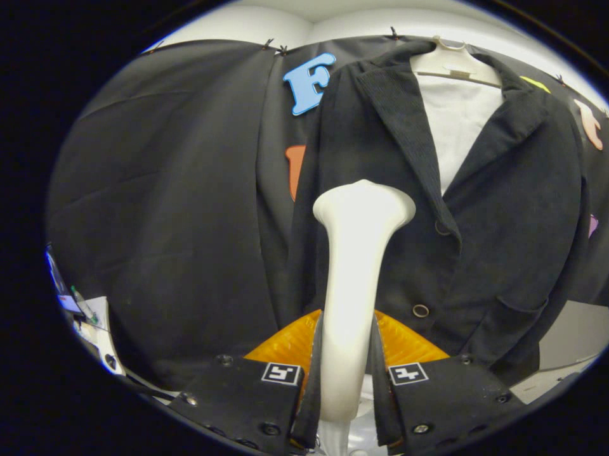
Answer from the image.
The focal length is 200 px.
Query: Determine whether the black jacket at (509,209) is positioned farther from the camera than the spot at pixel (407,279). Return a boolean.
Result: false
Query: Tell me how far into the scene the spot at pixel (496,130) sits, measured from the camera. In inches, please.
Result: Seen from the camera, the spot at pixel (496,130) lies at a depth of 4.4 inches.
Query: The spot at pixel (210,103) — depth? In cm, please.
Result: The z-distance from the camera to the spot at pixel (210,103) is 58.9 centimetres.
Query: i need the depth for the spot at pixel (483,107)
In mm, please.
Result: The z-distance from the camera to the spot at pixel (483,107) is 118 millimetres.
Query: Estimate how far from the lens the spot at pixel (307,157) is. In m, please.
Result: The distance between the lens and the spot at pixel (307,157) is 0.294 metres.
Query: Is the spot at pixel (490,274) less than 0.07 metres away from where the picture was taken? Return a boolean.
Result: false
